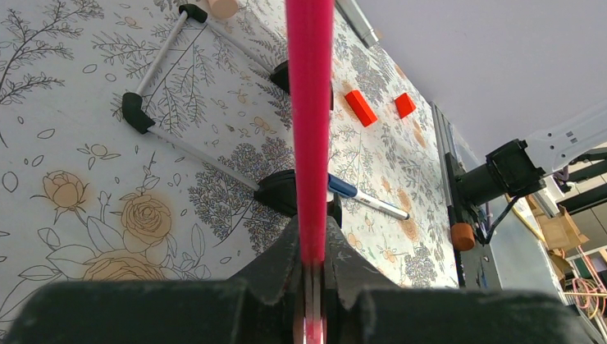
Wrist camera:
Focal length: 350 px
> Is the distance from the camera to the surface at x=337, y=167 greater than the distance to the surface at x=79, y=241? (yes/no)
Yes.
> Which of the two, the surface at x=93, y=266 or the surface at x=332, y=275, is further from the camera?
surface at x=93, y=266
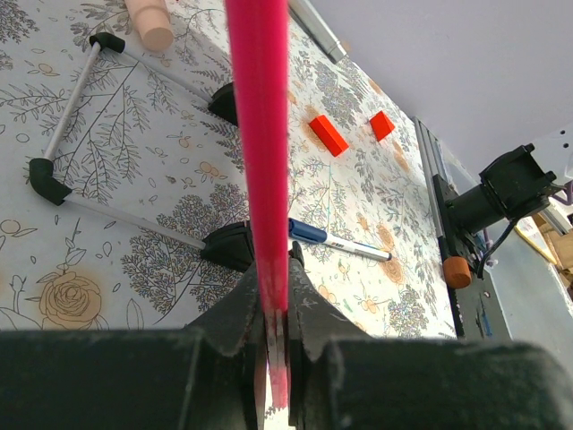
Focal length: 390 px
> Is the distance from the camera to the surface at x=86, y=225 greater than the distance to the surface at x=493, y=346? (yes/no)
Yes.
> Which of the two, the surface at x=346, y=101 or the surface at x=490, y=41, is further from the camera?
surface at x=490, y=41
